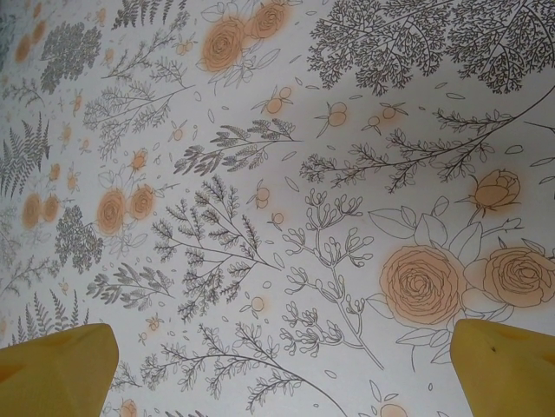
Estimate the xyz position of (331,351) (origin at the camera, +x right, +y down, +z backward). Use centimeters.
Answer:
(2.8, 7.8, -18.4)

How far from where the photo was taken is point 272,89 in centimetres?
22.9

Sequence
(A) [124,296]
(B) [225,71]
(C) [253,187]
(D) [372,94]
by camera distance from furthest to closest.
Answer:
(A) [124,296] > (B) [225,71] > (C) [253,187] > (D) [372,94]

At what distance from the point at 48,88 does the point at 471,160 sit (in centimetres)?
45.0

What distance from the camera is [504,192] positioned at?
6.06 inches

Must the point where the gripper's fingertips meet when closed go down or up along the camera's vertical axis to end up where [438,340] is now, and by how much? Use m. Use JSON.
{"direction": "down", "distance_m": 0.027}

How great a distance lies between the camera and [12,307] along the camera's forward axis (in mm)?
365

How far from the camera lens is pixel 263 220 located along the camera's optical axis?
21.8cm

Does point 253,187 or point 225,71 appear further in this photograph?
point 225,71

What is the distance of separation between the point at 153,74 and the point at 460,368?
30.9cm

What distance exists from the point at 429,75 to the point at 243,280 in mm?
161

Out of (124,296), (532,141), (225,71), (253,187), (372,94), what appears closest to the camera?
(532,141)

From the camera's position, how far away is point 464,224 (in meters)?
0.160

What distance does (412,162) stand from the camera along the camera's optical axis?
0.177 meters

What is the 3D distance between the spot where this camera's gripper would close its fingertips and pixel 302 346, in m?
0.109

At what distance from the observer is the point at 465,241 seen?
0.523ft

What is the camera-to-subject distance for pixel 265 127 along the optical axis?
228mm

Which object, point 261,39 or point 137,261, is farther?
point 137,261

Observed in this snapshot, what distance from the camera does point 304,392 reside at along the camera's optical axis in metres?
0.188

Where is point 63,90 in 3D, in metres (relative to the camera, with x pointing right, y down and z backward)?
(-0.244, -0.132, -0.377)

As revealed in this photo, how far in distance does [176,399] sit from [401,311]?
0.552 feet

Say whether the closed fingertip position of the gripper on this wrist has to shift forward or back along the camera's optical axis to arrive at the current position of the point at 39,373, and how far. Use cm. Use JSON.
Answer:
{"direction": "back", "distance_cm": 2.8}

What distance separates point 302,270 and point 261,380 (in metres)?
0.071

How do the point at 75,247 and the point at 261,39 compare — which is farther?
the point at 75,247

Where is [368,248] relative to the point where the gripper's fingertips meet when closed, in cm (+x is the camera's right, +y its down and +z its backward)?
(4.7, -1.4, -8.8)

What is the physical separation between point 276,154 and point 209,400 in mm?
166

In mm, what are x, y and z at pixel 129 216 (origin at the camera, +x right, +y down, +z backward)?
(-128, 7, -286)
